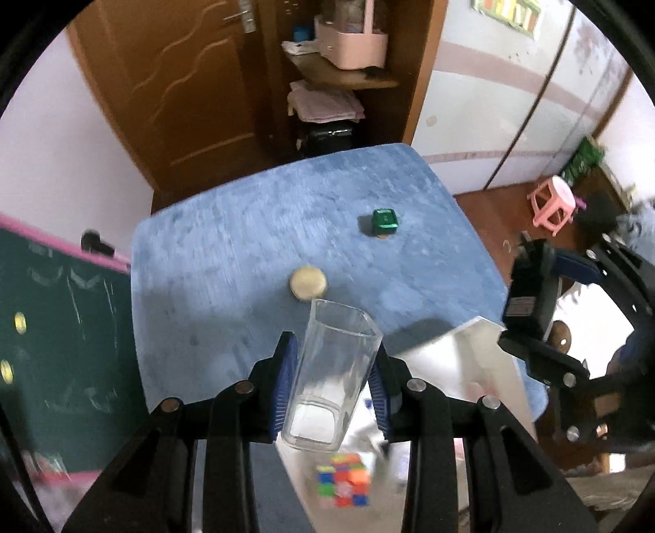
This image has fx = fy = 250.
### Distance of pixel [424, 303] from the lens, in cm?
37.4

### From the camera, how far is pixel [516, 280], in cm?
11.1

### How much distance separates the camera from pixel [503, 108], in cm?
71.7

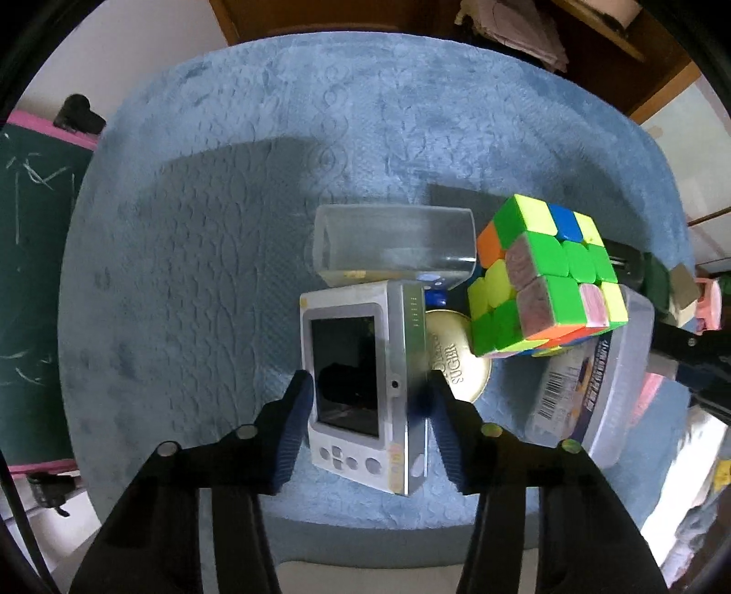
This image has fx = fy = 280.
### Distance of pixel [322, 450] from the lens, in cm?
12.0

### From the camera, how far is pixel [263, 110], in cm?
14.8

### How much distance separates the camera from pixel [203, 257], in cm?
14.1

